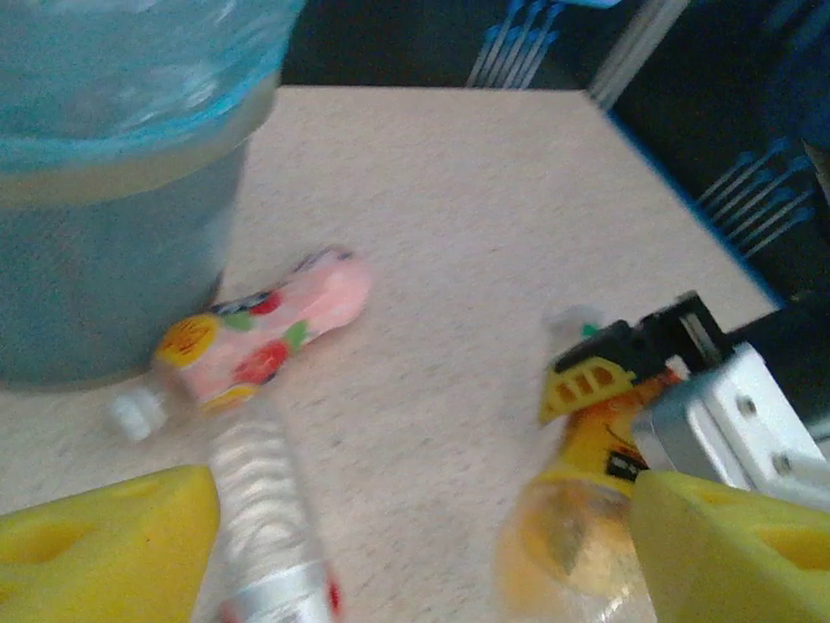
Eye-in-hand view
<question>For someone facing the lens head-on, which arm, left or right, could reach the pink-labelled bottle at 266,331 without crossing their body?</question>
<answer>Right</answer>
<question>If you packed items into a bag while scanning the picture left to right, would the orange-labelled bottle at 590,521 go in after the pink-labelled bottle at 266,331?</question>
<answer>Yes</answer>
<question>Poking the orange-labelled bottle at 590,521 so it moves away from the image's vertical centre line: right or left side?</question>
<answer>Left</answer>
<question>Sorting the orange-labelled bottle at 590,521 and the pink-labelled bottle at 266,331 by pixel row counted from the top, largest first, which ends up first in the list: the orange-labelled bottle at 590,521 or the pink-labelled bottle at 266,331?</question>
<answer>The orange-labelled bottle</answer>
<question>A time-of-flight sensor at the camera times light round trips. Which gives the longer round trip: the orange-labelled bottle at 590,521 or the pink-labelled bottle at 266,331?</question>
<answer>The pink-labelled bottle</answer>
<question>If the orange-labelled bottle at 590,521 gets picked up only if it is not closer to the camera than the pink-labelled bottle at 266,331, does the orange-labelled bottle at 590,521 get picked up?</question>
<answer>No</answer>
